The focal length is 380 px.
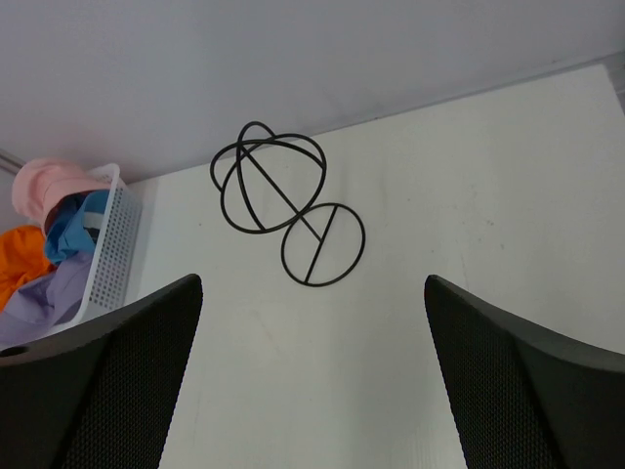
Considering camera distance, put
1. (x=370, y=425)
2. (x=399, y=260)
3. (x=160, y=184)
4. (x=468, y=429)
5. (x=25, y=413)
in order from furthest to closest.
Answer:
(x=160, y=184) > (x=399, y=260) > (x=370, y=425) > (x=468, y=429) > (x=25, y=413)

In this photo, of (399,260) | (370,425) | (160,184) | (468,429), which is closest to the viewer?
(468,429)

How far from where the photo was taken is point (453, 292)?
0.395 ft

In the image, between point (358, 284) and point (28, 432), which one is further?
point (358, 284)

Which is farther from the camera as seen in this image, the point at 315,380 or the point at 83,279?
the point at 83,279

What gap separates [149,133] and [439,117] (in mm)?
547

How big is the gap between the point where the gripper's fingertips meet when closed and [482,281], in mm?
401

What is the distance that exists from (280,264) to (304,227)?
7.3 centimetres

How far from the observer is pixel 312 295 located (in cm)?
58.1

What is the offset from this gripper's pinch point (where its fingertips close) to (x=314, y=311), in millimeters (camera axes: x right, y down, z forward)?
(-2, 93, 418)

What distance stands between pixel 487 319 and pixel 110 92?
0.741 m

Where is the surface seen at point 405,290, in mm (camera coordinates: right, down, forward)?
(122, 73, 524)

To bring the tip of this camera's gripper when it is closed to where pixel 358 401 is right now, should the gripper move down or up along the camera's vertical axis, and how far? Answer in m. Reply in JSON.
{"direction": "down", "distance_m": 0.193}

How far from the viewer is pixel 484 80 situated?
0.598m

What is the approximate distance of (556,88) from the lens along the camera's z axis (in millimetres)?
556

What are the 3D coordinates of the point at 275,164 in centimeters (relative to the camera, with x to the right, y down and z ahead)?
(-7.9, -13.9, 73.0)

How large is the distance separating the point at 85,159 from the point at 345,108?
0.594 metres

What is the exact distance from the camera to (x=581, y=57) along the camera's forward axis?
553 millimetres

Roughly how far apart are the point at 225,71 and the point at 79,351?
2.004 feet

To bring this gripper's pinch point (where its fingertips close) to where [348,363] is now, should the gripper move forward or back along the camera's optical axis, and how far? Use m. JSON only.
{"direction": "forward", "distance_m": 0.365}

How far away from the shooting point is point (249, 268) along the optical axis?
0.653 m

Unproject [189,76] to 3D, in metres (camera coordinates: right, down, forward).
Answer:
(-0.207, -0.261, 0.617)

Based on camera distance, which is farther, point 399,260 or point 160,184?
point 160,184

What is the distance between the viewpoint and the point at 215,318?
63.9cm

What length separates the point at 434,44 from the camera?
1.798ft

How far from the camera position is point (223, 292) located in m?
0.655

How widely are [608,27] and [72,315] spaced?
922 millimetres
